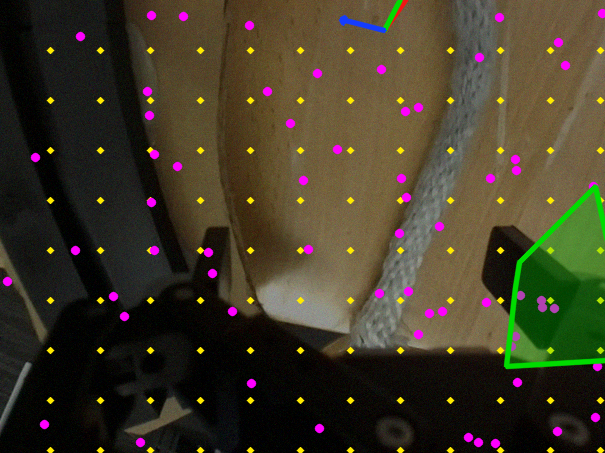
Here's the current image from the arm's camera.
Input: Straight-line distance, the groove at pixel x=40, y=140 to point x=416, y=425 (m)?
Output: 0.164 m.
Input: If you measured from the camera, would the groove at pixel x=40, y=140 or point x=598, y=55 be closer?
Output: The groove at pixel x=40, y=140.
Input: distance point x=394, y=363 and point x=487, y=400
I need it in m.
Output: 0.017 m.
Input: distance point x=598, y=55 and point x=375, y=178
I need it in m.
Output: 0.117 m.
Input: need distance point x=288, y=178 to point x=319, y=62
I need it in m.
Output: 0.061 m.
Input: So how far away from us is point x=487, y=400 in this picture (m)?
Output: 0.084 m.
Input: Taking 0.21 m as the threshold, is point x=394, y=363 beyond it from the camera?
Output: No.
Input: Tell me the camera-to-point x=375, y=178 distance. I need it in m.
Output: 0.250 m.
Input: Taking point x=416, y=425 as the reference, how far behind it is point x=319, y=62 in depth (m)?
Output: 0.160 m.
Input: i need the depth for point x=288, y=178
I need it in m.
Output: 0.251 m.
